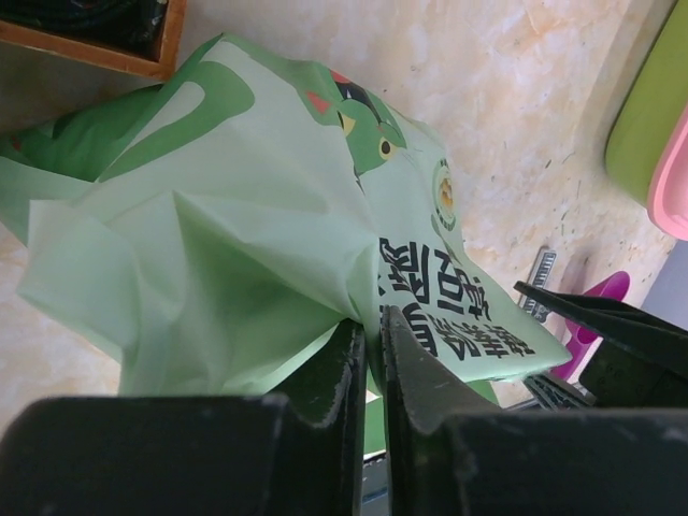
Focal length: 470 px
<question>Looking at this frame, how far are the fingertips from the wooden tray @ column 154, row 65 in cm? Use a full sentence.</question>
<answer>The Euclidean distance from the gripper fingertips to the wooden tray @ column 154, row 65 is 13.7 centimeters.</answer>
